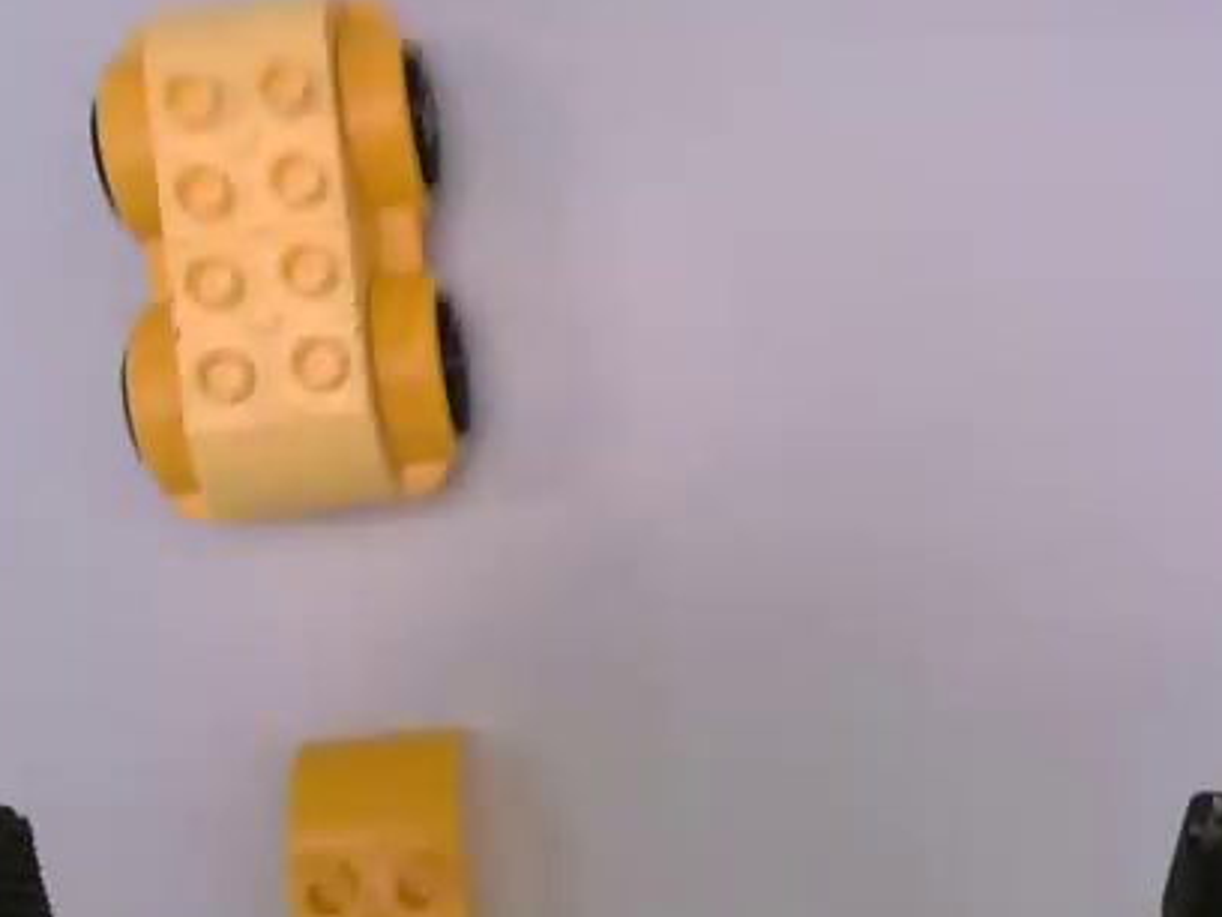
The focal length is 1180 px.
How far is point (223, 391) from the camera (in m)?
0.197
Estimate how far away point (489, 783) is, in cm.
23.4
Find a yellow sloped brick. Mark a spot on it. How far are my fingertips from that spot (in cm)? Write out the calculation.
Where the fingertips would meet: at (602, 867), depth ≈ 9.5 cm
Yellow sloped brick: at (387, 903), depth ≈ 20.8 cm
Forward = object depth - fingertip depth = 20.8 - 9.5 = 11.3 cm
Right of the fingertips ≈ -3.7 cm
Down from the fingertips ≈ 4.8 cm
Total distance = √(forward² + right² + down²) = √(11.3² + (-3.7)² + 4.8²) = 12.8 cm
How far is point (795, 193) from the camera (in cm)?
24.4
